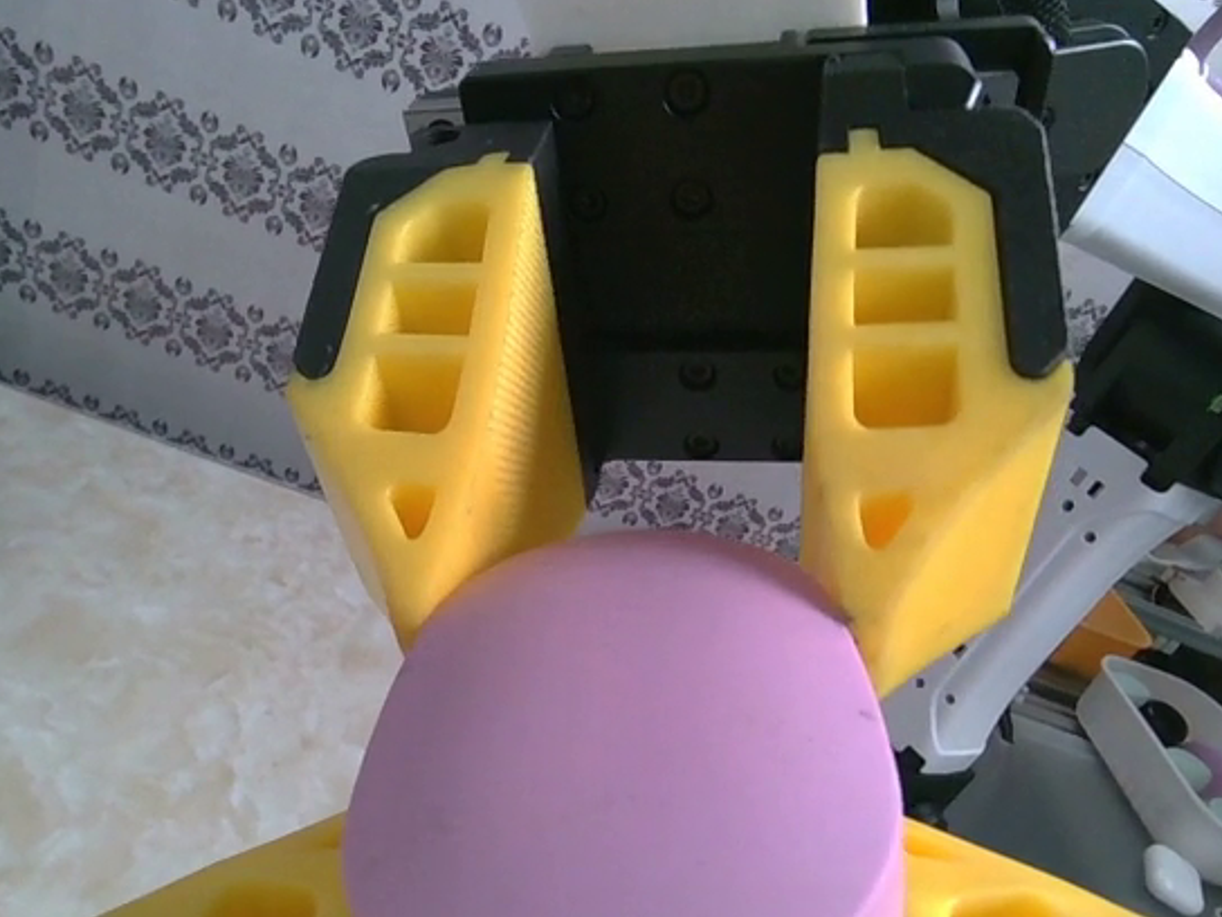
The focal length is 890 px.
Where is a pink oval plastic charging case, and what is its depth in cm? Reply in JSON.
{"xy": [625, 830], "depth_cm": 6.1}
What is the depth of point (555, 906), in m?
0.057
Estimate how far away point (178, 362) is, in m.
0.743
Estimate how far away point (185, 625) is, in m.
0.553
